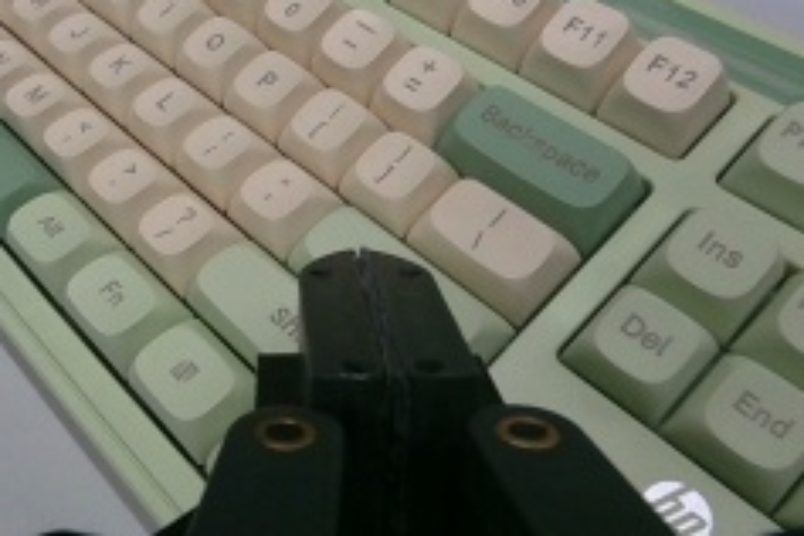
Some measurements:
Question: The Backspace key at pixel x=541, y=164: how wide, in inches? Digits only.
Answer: 0.7

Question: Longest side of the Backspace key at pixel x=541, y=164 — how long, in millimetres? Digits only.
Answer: 37

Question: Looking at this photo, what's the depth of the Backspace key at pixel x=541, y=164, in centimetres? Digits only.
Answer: 13.5

